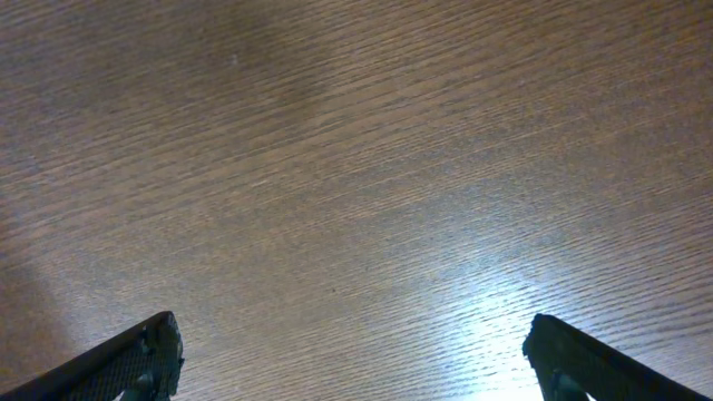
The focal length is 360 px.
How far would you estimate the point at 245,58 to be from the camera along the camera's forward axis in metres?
0.171

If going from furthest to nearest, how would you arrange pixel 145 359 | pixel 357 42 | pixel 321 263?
pixel 321 263 → pixel 357 42 → pixel 145 359

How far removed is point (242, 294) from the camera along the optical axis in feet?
0.642

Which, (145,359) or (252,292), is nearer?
(145,359)

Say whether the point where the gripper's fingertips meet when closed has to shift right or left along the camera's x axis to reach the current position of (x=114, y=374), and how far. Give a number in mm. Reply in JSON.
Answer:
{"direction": "left", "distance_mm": 46}

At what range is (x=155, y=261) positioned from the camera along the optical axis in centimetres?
19.0

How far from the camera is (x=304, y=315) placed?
199 mm

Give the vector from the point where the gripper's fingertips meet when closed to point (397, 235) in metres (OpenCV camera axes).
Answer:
(0.023, -0.016, 0.096)

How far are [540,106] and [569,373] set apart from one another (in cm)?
14.0

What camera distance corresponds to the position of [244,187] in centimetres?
18.4

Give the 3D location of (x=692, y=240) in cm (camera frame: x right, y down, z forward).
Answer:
(18.5, 2.2, 19.6)

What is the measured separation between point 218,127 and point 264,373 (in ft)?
0.456

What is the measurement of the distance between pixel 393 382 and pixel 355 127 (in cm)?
14.7

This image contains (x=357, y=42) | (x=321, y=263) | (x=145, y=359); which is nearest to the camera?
(x=145, y=359)

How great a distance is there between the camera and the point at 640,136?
0.184m

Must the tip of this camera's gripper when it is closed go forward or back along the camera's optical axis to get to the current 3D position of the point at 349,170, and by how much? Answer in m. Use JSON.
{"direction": "forward", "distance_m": 0.089}

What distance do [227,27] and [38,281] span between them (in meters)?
0.167

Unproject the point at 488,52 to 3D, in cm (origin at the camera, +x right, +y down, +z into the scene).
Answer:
(6.5, -7.1, 17.3)

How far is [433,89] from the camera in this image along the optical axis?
6.94 inches

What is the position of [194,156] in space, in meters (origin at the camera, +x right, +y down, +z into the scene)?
(-0.079, -0.021, 0.180)

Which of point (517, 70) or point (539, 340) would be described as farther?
point (517, 70)

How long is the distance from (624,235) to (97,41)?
28.4 cm

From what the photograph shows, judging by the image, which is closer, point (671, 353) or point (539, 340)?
point (539, 340)

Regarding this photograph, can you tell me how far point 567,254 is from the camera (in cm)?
19.6

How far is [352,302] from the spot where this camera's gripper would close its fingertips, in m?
0.106

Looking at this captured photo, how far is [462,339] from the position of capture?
0.671ft

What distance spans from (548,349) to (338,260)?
12.1 centimetres
